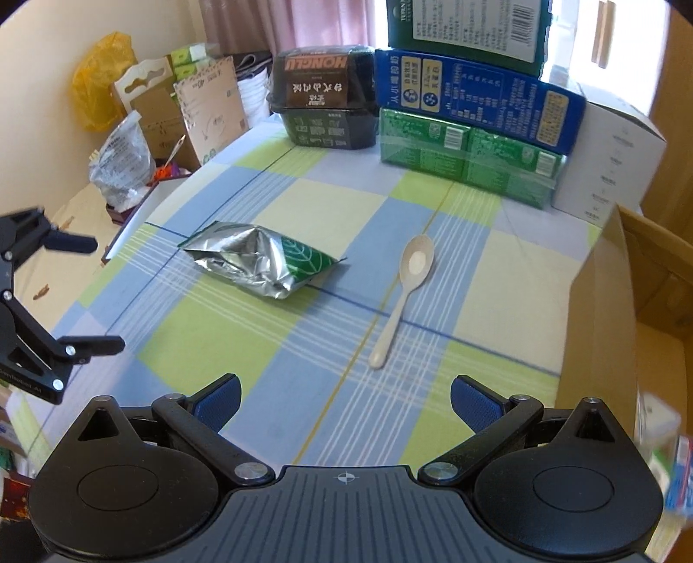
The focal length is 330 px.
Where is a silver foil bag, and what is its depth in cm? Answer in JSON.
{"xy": [258, 259], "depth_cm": 33.3}
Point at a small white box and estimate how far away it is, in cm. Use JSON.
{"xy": [600, 166], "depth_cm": 30.7}
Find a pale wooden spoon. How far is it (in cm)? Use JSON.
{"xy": [417, 257], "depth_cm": 35.0}
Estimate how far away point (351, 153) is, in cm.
50.4
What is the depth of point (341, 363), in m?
0.296
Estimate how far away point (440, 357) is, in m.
0.290
